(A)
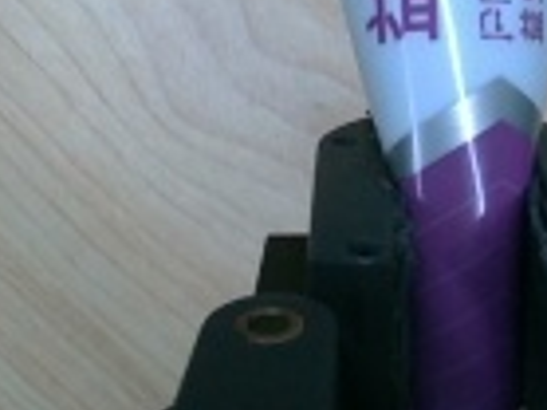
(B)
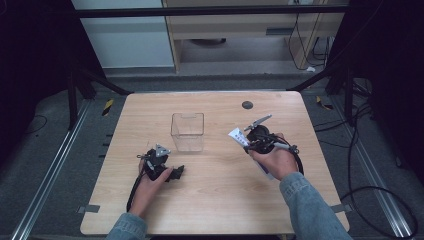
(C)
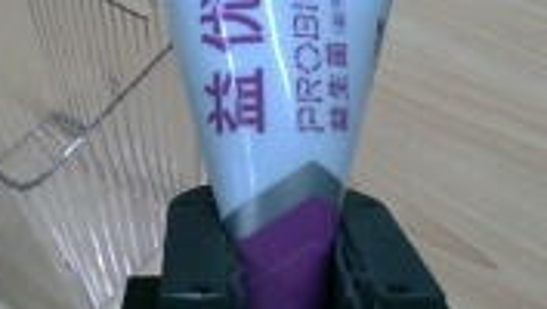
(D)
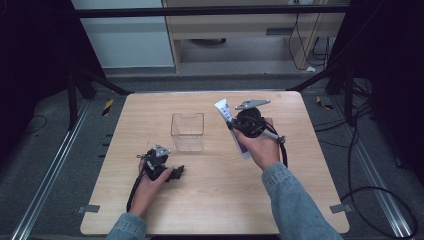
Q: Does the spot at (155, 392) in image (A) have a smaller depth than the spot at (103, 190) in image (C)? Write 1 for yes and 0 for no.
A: 1
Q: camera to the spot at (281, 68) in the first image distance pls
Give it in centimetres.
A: 20.6 cm
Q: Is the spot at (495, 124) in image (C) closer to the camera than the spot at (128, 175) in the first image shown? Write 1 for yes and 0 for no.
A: 0
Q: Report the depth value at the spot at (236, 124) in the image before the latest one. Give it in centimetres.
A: 8.7 cm
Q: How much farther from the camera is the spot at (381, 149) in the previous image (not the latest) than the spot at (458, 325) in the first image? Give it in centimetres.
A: 25.4 cm
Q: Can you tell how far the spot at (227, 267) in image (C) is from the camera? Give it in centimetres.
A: 8.1 cm
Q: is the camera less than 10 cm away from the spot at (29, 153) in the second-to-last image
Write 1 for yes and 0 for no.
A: 0
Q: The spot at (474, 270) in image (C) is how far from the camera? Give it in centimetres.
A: 30.0 cm
